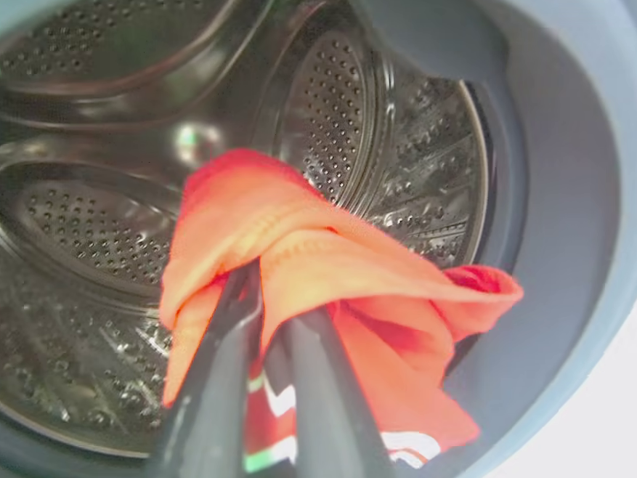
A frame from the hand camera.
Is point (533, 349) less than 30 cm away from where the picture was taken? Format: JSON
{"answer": true}

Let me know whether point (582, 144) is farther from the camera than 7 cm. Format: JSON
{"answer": true}

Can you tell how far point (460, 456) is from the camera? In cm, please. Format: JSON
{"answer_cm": 24.7}

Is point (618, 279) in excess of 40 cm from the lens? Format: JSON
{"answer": false}

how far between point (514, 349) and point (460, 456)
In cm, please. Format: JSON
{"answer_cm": 7.9}

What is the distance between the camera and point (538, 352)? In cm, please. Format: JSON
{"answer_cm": 23.1}

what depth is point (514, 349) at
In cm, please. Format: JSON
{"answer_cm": 24.5}

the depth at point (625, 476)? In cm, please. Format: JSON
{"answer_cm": 25.8}

